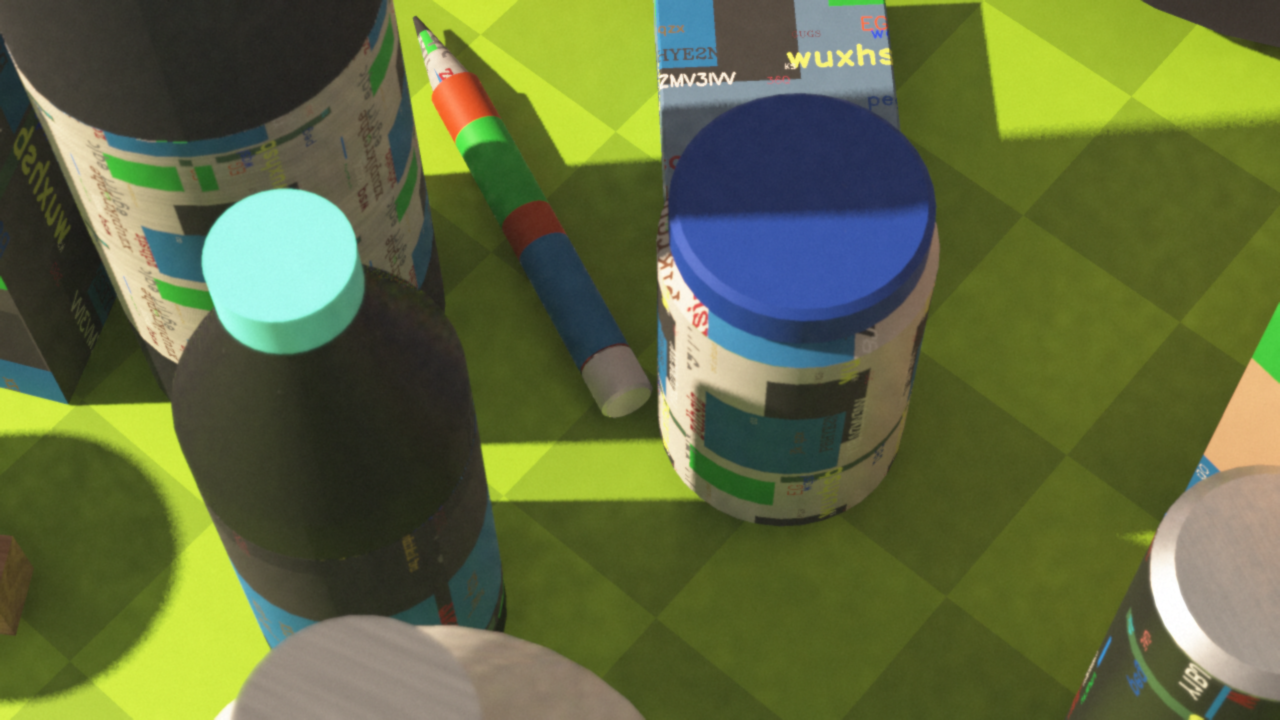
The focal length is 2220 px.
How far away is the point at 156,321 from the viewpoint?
571mm

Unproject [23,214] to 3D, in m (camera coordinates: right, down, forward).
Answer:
(-0.158, -0.037, 0.569)

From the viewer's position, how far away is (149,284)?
0.550m

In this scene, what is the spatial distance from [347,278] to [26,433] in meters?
0.231

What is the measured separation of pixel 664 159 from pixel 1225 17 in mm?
177

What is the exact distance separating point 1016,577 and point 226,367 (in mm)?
246

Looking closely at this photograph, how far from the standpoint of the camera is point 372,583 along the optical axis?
49.9 centimetres

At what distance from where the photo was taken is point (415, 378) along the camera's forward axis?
1.524 ft

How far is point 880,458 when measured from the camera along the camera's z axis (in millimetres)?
590

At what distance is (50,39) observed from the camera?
46.0cm

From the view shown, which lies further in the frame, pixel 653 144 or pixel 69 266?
pixel 653 144

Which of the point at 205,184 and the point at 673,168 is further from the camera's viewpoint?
the point at 673,168

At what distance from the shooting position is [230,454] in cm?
46.3

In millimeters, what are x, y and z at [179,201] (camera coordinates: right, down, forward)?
(-105, -36, 507)

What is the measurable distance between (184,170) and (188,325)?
7.7cm

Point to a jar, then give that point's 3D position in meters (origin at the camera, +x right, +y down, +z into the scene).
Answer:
(792, 305), at (0.035, -0.012, 0.506)

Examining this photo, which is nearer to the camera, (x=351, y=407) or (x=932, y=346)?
(x=351, y=407)

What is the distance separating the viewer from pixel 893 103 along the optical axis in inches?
25.28

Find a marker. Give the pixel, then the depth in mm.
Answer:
(534, 232), 636 mm
